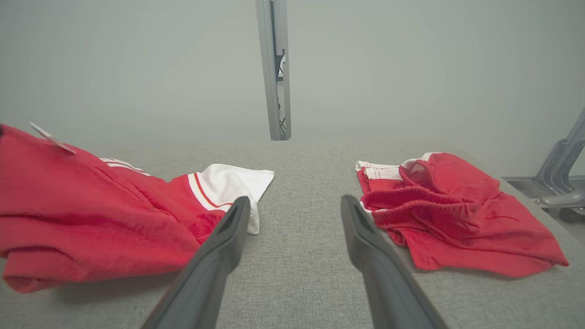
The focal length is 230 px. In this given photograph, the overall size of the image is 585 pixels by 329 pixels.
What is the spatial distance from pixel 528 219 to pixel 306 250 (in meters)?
0.22

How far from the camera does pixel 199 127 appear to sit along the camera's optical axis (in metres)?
0.73

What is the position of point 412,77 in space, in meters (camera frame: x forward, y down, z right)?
(0.651, -0.248, 0.359)

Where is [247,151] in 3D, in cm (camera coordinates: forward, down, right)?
(40.6, -2.1, -7.5)

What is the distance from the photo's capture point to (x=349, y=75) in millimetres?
655

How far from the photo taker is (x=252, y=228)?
23.0 centimetres

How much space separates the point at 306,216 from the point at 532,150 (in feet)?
3.24

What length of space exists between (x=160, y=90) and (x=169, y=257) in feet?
2.13

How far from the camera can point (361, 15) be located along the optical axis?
57.7cm

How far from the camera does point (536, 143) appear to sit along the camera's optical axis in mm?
743

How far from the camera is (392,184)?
0.28 m

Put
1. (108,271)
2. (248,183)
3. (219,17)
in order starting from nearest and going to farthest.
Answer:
(108,271), (248,183), (219,17)

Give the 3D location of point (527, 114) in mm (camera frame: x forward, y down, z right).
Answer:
(691, -155, 765)

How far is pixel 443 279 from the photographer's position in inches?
7.11

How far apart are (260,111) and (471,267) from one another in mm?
636

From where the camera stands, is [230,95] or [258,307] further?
[230,95]

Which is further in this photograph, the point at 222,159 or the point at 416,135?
the point at 416,135

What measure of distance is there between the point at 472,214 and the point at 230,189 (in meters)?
0.24

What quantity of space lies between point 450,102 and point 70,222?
87.1 centimetres

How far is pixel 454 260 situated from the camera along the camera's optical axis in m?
0.18

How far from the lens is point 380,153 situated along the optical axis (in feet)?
1.26

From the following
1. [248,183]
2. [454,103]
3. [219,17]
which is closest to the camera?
[248,183]
